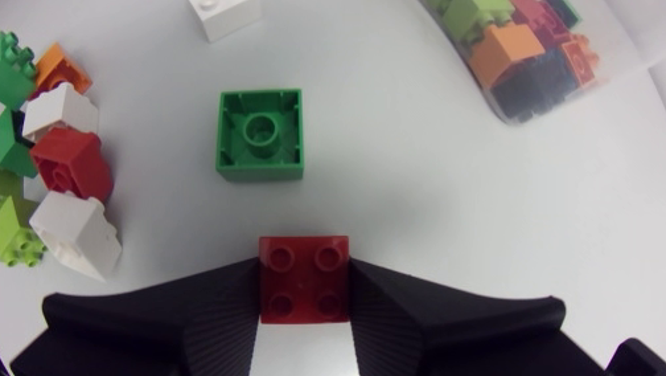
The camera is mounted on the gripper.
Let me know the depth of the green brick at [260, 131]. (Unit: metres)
0.115
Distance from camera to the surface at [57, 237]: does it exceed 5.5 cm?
yes
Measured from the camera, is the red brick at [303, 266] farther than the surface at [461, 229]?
no
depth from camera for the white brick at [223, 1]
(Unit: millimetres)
120
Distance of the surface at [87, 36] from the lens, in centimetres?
12.9
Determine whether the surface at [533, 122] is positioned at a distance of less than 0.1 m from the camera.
no
